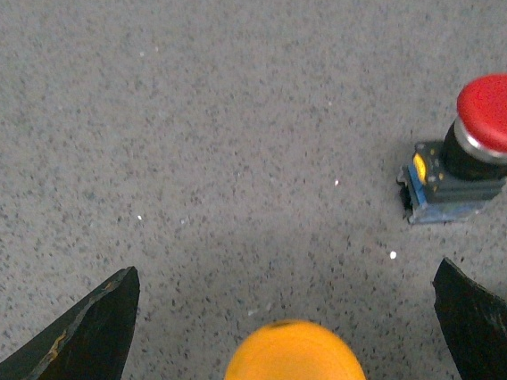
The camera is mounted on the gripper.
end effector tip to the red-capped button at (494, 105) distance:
0.102 m
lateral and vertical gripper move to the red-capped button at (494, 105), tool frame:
right: 0.081 m, then up: 0.035 m
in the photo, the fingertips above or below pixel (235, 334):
above
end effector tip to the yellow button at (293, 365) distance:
0.024 m
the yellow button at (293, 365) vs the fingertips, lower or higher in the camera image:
lower
